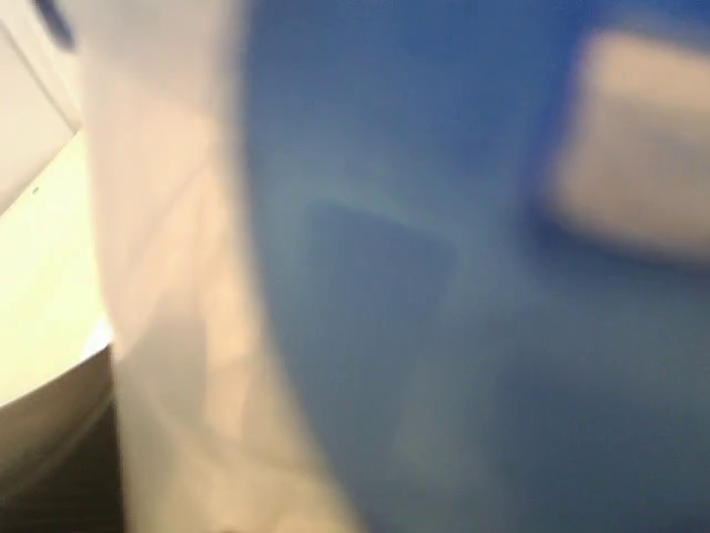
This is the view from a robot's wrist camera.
Operator: Does point (19, 60) sit beyond the 100 cm mark from the camera? Answer yes or no.
Robot: no
Operator: Quick one: depth of point (44, 281)? Reply in plain English.
Robot: About 39.6 cm from the camera.
Operator: the depth at point (73, 104)? Reply in plain English.
Robot: Close to 71.1 cm.
Operator: Taking point (34, 219) as the reference, how far behind it is point (37, 172) in depth? Reply in plain English.
Robot: Looks like 10.7 cm.
Operator: Compute the norm of the vector from point (27, 251) to point (44, 281). Reply in plain English.
Robot: Close to 6.7 cm.
